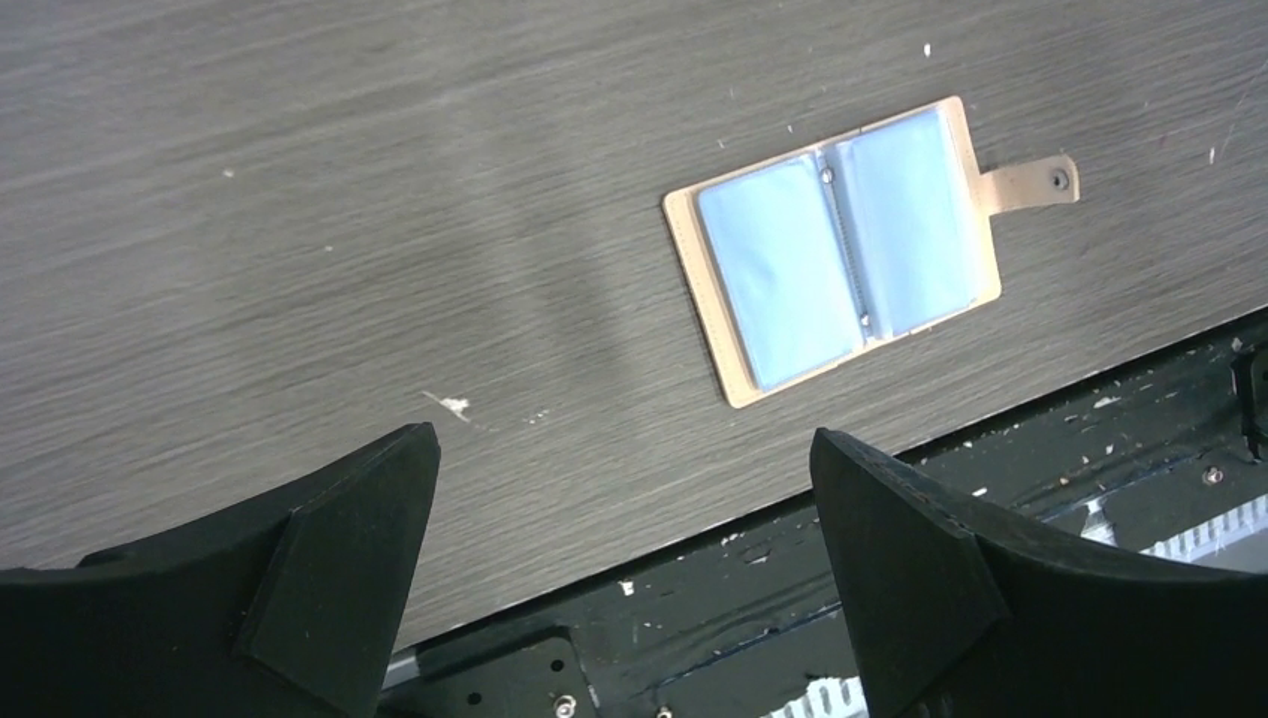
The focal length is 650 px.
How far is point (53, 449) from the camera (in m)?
0.253
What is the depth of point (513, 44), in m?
0.268
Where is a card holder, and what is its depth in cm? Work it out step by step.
Pixel: (833, 243)
Edges: (695, 303), (1075, 172)
Size in the image = √((1075 − 695)² + (303 − 172)²) = 402 px
Physical size ≈ 17.7 cm
Depth = focal length × physical size ÷ size in the image = 650 × 17.7 ÷ 402 = 28.6 cm
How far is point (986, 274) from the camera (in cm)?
32.4
